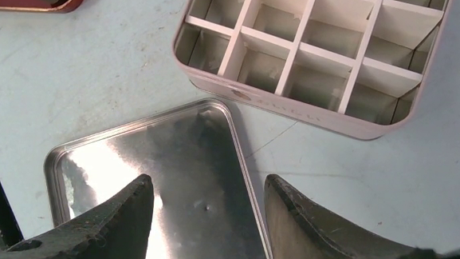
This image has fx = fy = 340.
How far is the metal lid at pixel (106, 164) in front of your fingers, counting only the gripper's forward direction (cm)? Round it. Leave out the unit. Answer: 11
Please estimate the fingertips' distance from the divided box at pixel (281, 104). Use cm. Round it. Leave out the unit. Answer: 13
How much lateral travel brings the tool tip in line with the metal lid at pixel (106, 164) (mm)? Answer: left: 96
